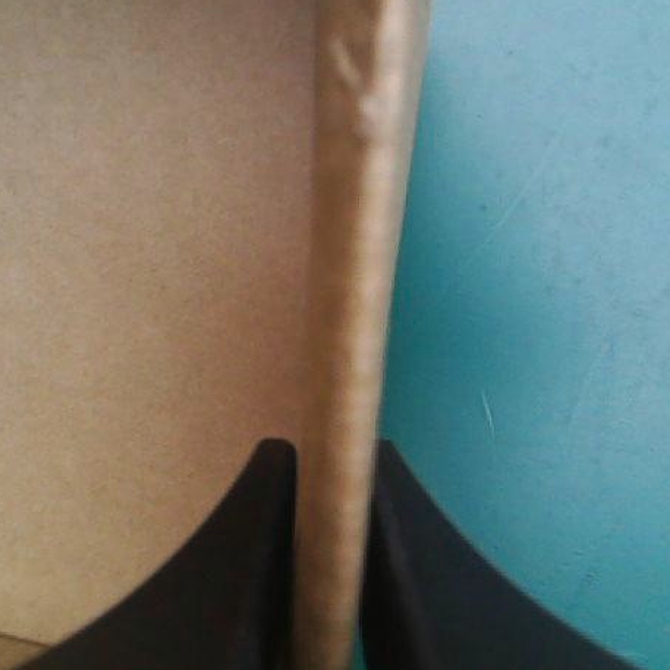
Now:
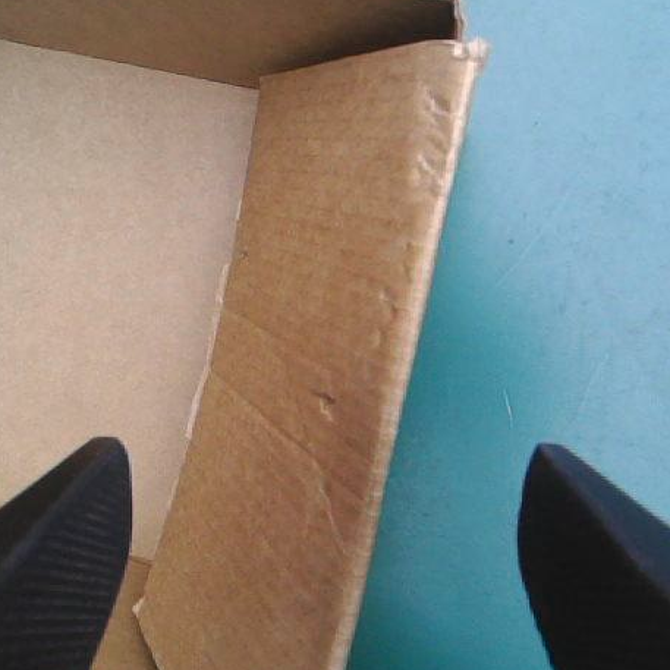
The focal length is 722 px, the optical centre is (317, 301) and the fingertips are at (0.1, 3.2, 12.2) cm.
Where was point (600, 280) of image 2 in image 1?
[596, 252]
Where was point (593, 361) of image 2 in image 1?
[589, 353]
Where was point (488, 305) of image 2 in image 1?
[459, 290]
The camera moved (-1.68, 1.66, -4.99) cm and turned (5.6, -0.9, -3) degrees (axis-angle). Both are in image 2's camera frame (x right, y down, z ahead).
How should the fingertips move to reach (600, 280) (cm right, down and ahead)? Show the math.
In image 1: (596, 252)
Lens distortion: small
With the camera's turn undone = (596, 252) rotated by (-5.6, 0.9, 3) degrees = (609, 338)
Disparity in y = 338 - 280 = 58 px
Pixels from centre = 338 - 301 = 37 px
Depth = (focal length × move down - pixels from centre × move ahead) / disparity = (722 × 1.66 - 37 × (-4.99)) / 58 = (1198.52 - (-184.63)) / 58 = 1383.15 / 58 = 23.8 cm
Right of the camera = (x - centre x) × depth / focal length = (600 - 317) × 23.8 / 722 = 9.3 cm
Down from the camera = (y - centre y) × depth / focal length = (280 - 301) × 23.8 / 722 = -0.7 cm
From the fingertips = (right, down, depth) - fingertips = (9.3, -0.7, 23.8) - (0.1, 3.2, 12.2) = (9.2, -3.9, 11.6) cm
Is that point where the fingertips would close? no
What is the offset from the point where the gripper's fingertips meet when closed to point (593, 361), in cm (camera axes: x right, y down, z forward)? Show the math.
In image 1: (589, 353)
Lens distortion: small
With the camera's turn undone = (589, 353) rotated by (-5.6, 0.9, 3) degrees = (601, 440)
Disparity in y = 440 - 361 = 79 px
Pixels from centre = 440 - 301 = 139 px
Depth = (focal length × move down - pixels from centre × move ahead) / disparity = (722 × 1.66 - 139 × (-4.99)) / 79 = (1198.52 - (-693.61)) / 79 = 1892.13 / 79 = 24.0 cm
Right of the camera = (x - centre x) × depth / focal length = (593 - 317) × 24.0 / 722 = 9.2 cm
Down from the camera = (y - centre y) × depth / focal length = (361 - 301) × 24.0 / 722 = 2.0 cm
From the fingertips = (right, down, depth) - fingertips = (9.2, 2.0, 24.0) - (0.1, 3.2, 12.2) = (9.1, -1.2, 11.8) cm
Is that point where the fingertips would close? no
